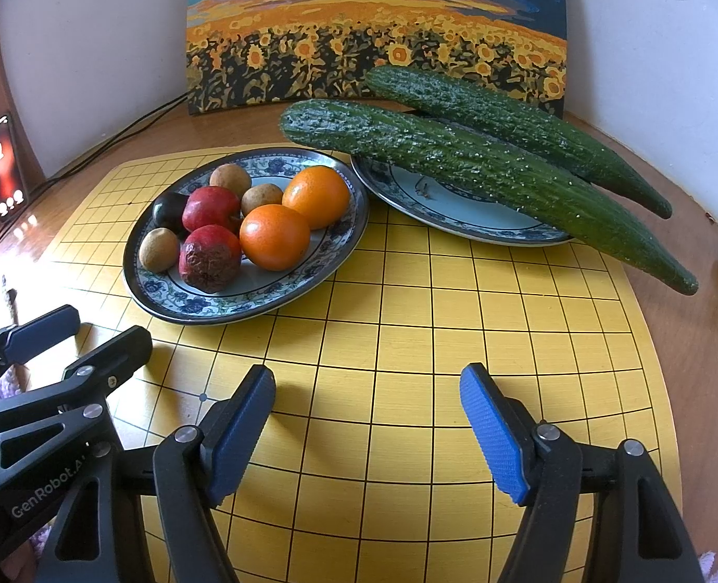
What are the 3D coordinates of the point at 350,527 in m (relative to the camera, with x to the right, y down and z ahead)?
(-0.004, 0.081, 0.088)

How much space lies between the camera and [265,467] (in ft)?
0.334

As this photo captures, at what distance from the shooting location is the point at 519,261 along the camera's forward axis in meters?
0.161

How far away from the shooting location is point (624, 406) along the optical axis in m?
0.105

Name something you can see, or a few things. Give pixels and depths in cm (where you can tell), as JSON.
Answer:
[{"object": "dark plum", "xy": [167, 212], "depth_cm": 15.6}, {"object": "blue-patterned plate", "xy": [316, 280], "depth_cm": 13.4}, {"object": "sunflower painting", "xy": [373, 19], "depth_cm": 26.7}, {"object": "phone", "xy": [3, 168]}, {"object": "yellow grid board", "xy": [473, 327], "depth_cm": 13.7}]

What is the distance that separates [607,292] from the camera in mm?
145

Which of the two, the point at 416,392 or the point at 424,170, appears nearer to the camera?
the point at 416,392

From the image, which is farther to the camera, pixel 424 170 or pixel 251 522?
pixel 424 170

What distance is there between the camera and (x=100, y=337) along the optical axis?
13.4 centimetres

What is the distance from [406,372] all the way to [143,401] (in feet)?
0.387

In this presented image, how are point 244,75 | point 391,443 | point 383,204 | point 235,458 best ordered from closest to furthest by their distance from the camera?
point 235,458, point 391,443, point 383,204, point 244,75

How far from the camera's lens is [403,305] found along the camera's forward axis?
0.145 metres

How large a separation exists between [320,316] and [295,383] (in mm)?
33

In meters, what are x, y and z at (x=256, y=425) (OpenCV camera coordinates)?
(-0.032, 0.042, 0.092)

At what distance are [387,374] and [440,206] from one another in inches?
4.15

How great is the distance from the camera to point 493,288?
5.88 inches

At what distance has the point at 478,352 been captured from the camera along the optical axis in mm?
129

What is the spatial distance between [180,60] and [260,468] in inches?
20.71
